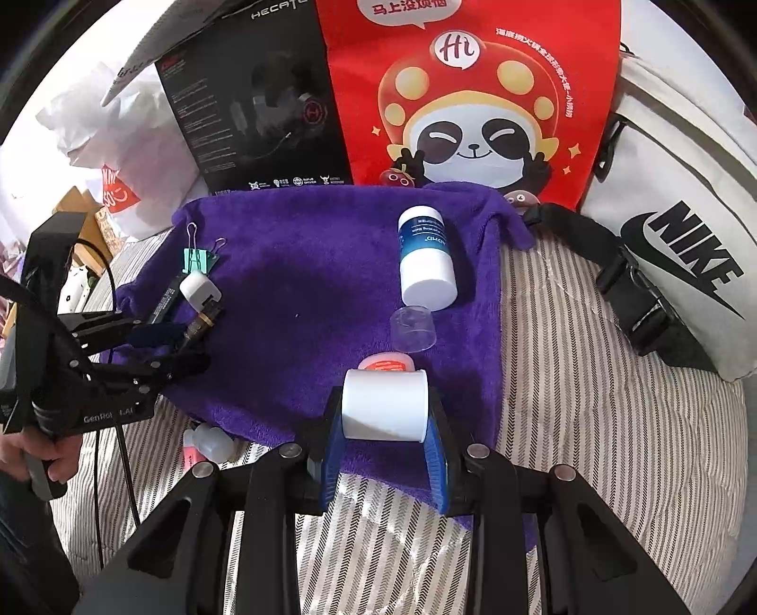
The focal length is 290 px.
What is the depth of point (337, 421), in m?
0.093
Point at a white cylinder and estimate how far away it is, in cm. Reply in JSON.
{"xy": [426, 272], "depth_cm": 17.3}
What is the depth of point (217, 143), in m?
0.249
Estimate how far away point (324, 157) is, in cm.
26.0
